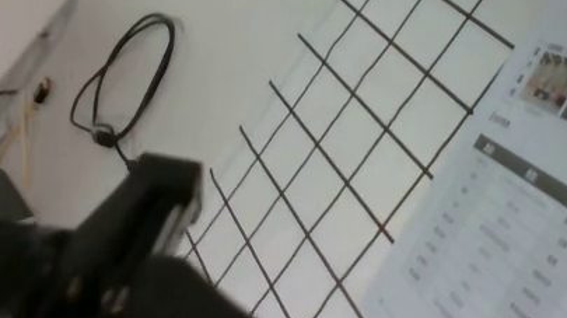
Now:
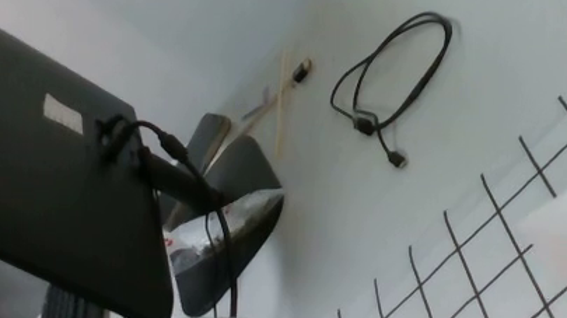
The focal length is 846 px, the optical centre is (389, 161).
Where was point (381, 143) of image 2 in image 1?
[119, 154]
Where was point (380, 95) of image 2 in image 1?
[116, 105]
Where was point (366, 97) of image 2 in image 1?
[104, 109]
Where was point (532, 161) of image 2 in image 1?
[251, 148]
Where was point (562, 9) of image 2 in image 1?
out of view
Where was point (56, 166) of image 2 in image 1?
out of view
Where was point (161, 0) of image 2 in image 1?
out of view
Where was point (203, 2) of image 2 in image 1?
out of view
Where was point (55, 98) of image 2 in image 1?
out of view
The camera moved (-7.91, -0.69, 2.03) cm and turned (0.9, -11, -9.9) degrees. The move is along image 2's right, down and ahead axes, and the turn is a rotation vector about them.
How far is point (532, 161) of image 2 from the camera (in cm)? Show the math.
Same point in image 1: (251, 148)
Lens distortion: small
With the camera's turn undone = (251, 148) rotated by (-0.9, 11, 9.9) degrees = (417, 152)
Disparity in x = 417 - 532 = -115 px
Pixels from centre = 417 - 389 = 28 px
Depth = (focal length * move right - pixels from centre * move ahead) / disparity = (846 * (-7.91) - 28 * 2.03) / (-115) = (-6691.86 - 56.84) / (-115) = -6748.7 / (-115) = 58.7 cm
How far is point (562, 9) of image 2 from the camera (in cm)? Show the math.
Same point in image 1: out of view, so can't triangulate
Estimated depth ~ 66.7 cm
